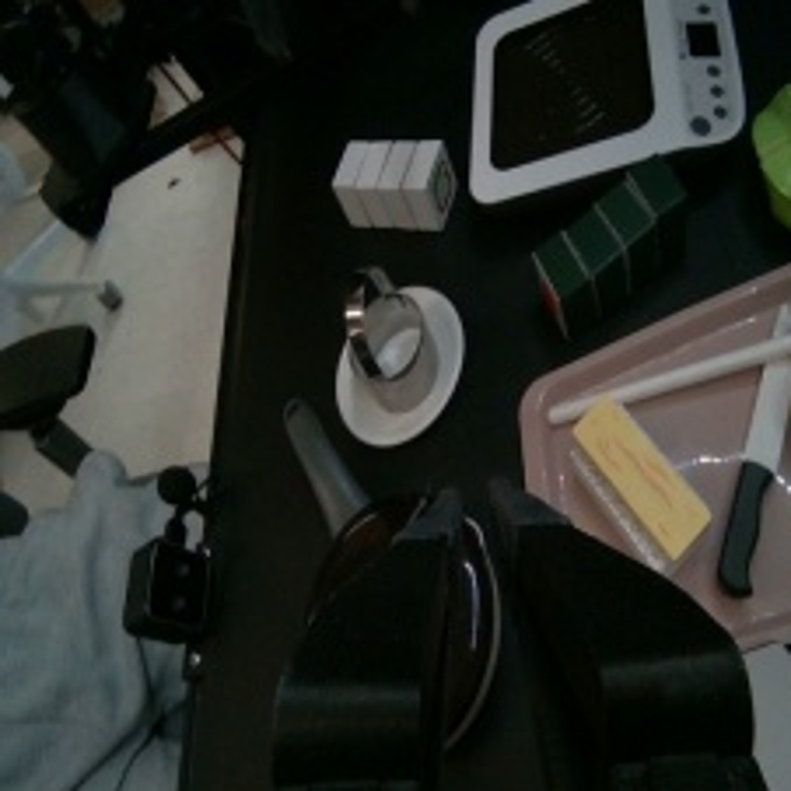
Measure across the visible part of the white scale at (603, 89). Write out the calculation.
Physical span: about 18.9 cm
Opposite edges: (474, 103), (743, 103)
Span in the image = 743 - 474 = 269 px
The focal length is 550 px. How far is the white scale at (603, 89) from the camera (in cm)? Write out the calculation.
Distance from the camera = focal length * physical span / span in the image = 550 * 18.9 / 269 = 38.6 cm
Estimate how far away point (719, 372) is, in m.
0.304
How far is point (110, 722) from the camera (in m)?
0.406
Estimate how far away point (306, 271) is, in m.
0.474
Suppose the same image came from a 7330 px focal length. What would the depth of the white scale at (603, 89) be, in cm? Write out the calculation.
Distance from the camera = focal length * physical span / span in the image = 7330 * 18.9 / 269 = 515.0 cm
